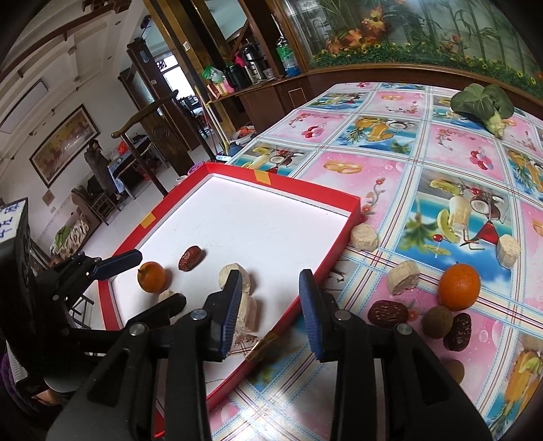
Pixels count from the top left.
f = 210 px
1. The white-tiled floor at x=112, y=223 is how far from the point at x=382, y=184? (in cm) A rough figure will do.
around 368 cm
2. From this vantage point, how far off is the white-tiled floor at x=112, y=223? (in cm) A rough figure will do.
around 272 cm
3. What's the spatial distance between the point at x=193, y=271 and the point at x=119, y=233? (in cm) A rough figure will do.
around 286 cm
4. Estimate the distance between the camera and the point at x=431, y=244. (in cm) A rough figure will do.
around 14 cm
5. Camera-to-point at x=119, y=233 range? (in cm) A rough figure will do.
around 230 cm
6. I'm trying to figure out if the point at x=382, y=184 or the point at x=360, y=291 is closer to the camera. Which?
the point at x=360, y=291
